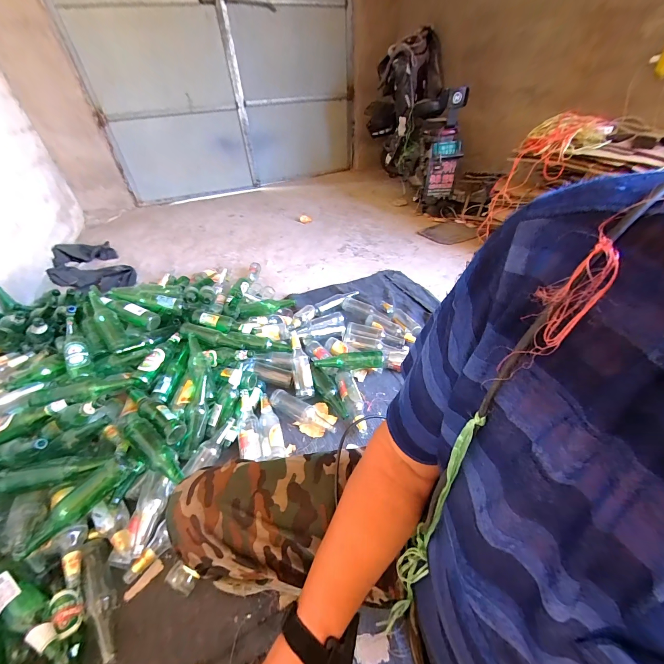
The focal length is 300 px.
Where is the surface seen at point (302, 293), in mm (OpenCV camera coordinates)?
(-174, -229, 1745)

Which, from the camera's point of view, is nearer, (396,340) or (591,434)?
(591,434)

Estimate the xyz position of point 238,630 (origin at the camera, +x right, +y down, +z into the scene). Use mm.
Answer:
(-211, 672, 667)

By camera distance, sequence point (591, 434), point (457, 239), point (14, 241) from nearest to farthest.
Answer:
point (591, 434)
point (14, 241)
point (457, 239)

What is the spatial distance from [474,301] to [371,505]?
0.265 m

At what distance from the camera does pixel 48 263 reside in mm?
1948

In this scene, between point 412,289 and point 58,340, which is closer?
point 58,340

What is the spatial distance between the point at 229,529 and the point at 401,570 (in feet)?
0.689

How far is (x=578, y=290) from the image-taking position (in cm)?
15.3

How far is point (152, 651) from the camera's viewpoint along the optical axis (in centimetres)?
65.5

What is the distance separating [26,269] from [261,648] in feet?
7.194

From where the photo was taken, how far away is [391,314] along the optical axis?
4.829 ft

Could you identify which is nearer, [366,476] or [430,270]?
[366,476]

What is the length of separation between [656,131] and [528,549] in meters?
2.318

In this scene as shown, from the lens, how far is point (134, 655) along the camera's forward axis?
2.129 feet

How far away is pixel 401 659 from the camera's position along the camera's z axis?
2.042 ft

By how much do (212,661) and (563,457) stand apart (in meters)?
0.875

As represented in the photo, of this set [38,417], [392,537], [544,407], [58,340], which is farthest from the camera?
[58,340]

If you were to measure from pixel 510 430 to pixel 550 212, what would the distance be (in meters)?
0.134

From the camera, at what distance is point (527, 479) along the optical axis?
174mm

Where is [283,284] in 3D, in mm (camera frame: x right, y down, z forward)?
(-293, -285, 1789)

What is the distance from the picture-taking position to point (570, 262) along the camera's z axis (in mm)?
161

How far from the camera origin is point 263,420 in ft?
3.403
